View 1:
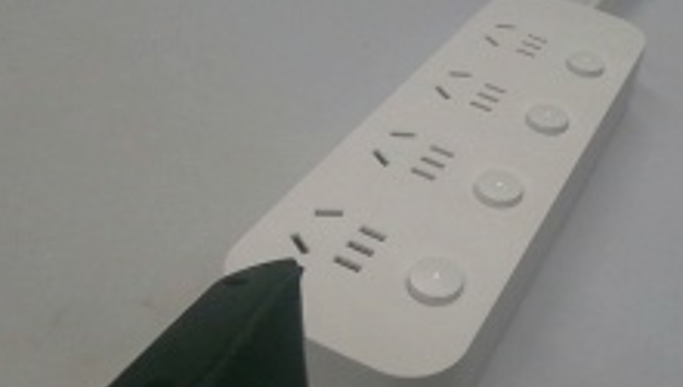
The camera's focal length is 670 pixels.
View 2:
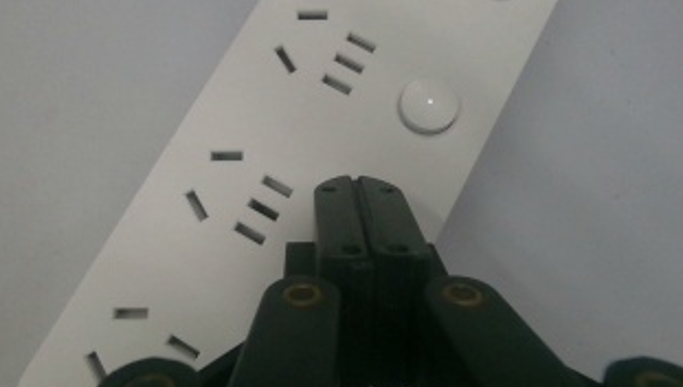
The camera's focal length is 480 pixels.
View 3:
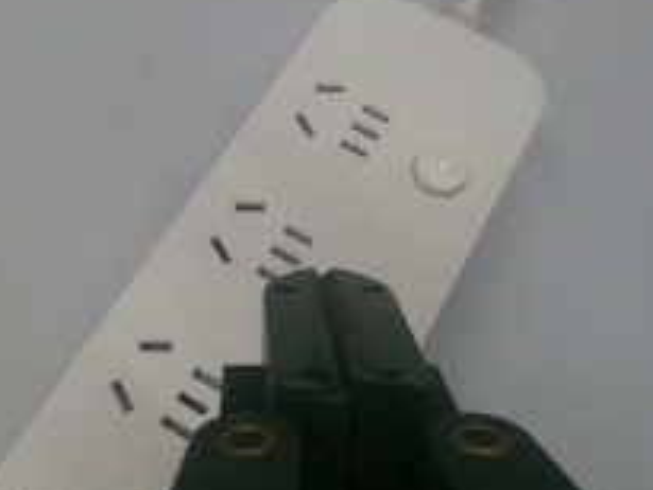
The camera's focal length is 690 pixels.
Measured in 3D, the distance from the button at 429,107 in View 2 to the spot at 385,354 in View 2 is 2.5 inches.
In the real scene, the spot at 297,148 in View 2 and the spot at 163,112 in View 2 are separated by 2.2 inches, point to point.
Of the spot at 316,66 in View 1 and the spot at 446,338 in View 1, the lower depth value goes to the spot at 446,338 in View 1.
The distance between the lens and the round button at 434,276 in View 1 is 6.7 inches.
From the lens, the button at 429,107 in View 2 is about 4.6 inches away.
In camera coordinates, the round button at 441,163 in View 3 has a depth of 7.2 inches.
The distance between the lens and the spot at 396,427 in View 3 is 3.0 inches.
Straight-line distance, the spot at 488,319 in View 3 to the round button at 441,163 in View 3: 2.0 inches.
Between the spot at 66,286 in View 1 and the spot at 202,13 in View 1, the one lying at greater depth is the spot at 202,13 in View 1.
